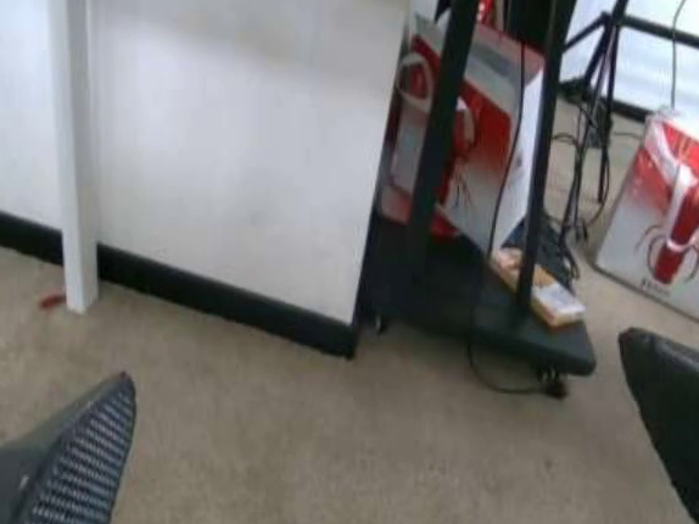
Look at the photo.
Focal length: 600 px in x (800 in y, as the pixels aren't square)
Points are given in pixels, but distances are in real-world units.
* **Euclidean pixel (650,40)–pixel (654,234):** 159.2cm
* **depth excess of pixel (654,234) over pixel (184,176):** 46.6cm
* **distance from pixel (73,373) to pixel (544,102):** 76.9cm
